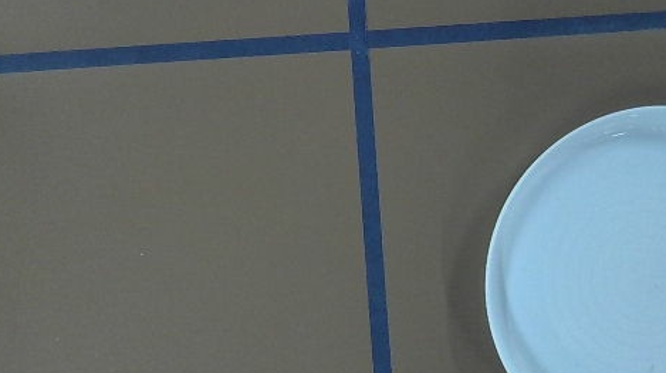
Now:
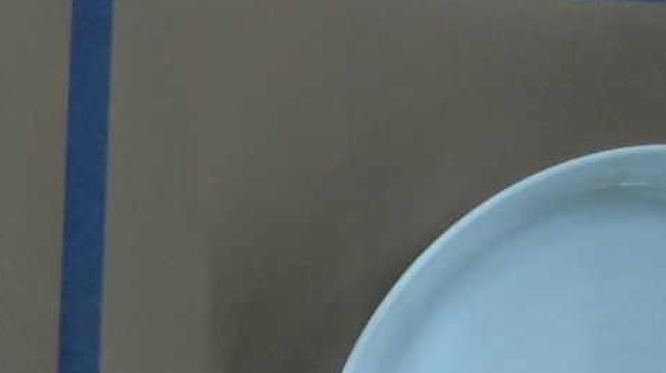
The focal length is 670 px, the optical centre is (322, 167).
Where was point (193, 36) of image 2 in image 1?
[410, 78]
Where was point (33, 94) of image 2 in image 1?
[339, 114]
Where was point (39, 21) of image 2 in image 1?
[338, 80]
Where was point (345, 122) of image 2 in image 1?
[488, 112]
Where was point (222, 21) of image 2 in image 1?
[423, 69]
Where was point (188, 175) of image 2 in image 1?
[414, 145]
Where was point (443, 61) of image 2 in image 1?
[536, 75]
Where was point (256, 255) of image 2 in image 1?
[450, 181]
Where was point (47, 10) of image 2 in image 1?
[341, 74]
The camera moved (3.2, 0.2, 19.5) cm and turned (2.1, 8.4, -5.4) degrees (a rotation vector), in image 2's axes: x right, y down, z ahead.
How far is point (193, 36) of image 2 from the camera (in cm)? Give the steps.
Match in image 1: (410, 78)
Lens distortion: small
Without the rotation = (410, 78) rotated by (-2.1, -8.4, 5.4) degrees = (318, 108)
Shift in x = 318 − 193 = 125 px
Pixels from centre = 318 − 322 = -4 px
Depth = (focal length × move right − pixels from centre × move ahead) / shift = (670 × 3.2 − (-4) × 19.5) / 125 = (2144 − (-78)) / 125 = 2222 / 125 = 17.8 cm
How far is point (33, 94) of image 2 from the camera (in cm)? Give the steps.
Match in image 1: (339, 114)
Lens distortion: small
Without the rotation = (339, 114) rotated by (-2.1, -8.4, 5.4) degrees = (244, 136)
Shift in x = 244 − 33 = 211 px
Pixels from centre = 244 − 322 = -78 px
Depth = (focal length × move right − pixels from centre × move ahead) / shift = (670 × 3.2 − (-78) × 19.5) / 211 = (2144 − (-1521)) / 211 = 3665 / 211 = 17.4 cm
